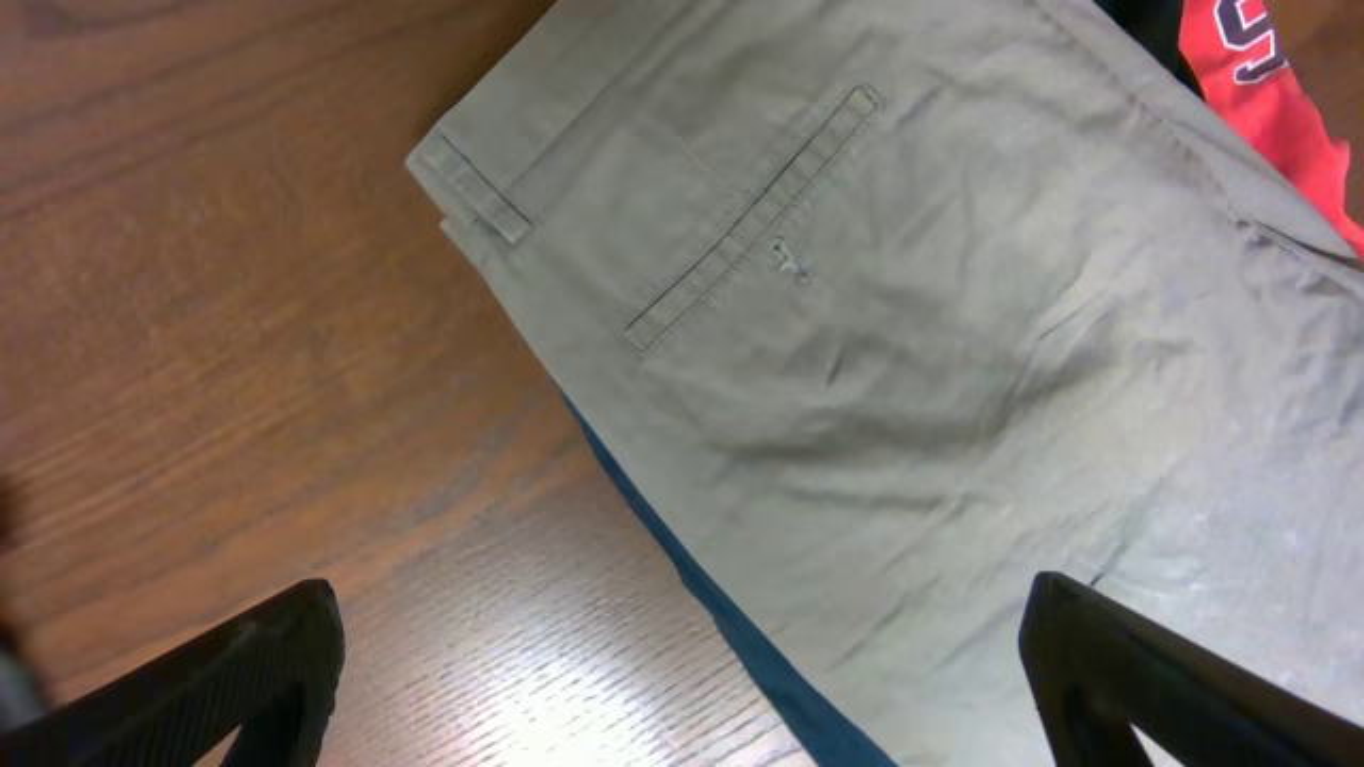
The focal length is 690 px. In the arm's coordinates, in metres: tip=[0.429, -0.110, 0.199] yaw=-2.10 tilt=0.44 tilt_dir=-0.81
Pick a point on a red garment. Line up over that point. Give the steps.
Red garment: pixel (1252, 92)
Going straight down, the gripper lands at: (617, 464)
Offset right in the image ≈ 0.295 m
Offset up in the image ≈ 0.171 m
Image right, in the arm's axes = (cos(yaw), sin(yaw)) = (cos(-2.10), sin(-2.10)) = (-0.505, -0.863)
Image up, in the arm's axes = (-sin(yaw), cos(yaw)) = (0.863, -0.505)
Move = offset right × image right + offset up × image up = 0.295 × (-0.505, -0.863) + 0.171 × (0.863, -0.505) = (-0.001, -0.341) m
New position = tip + move = (0.429, -0.110) + (-0.001, -0.341) = (0.428, -0.451) m
Length of the move = √((-0.001)² + (-0.341)²) = 0.341 m
Lined up before the move (within 0.02 m)? 0.341 ≥ 0.02, so no
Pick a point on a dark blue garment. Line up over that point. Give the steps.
Dark blue garment: pixel (817, 714)
Going straight down, the gripper lands at: (617, 464)
Offset right in the image ≈ 0.090 m
Offset up in the image ≈ -0.115 m
Image right, in the arm's axes = (cos(yaw), sin(yaw)) = (cos(-2.10), sin(-2.10)) = (-0.505, -0.863)
Image up, in the arm's axes = (-sin(yaw), cos(yaw)) = (0.863, -0.505)
Move = offset right × image right + offset up × image up = 0.090 × (-0.505, -0.863) + (-0.115) × (0.863, -0.505) = (-0.145, -0.020) m
New position = tip + move = (0.429, -0.110) + (-0.145, -0.020) = (0.284, -0.130) m
Length of the move = √((-0.145)² + (-0.020)²) = 0.146 m
Lined up before the move (within 0.02 m)? 0.146 ≥ 0.02, so no
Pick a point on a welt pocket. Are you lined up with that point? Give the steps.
Welt pocket: pixel (859, 105)
Going straight down, the gripper lands at: (617, 464)
Offset right in the image ≈ 0.093 m
Offset up in the image ≈ 0.142 m
Image right, in the arm's axes = (cos(yaw), sin(yaw)) = (cos(-2.10), sin(-2.10)) = (-0.505, -0.863)
Image up, in the arm's axes = (-sin(yaw), cos(yaw)) = (0.863, -0.505)
Move = offset right × image right + offset up × image up = 0.093 × (-0.505, -0.863) + 0.142 × (0.863, -0.505) = (0.076, -0.152) m
New position = tip + move = (0.429, -0.110) + (0.076, -0.152) = (0.505, -0.262) m
Length of the move = √(0.076² + (-0.152)²) = 0.170 m
Lined up (within 0.02 m)? 0.170 ≥ 0.02, so no
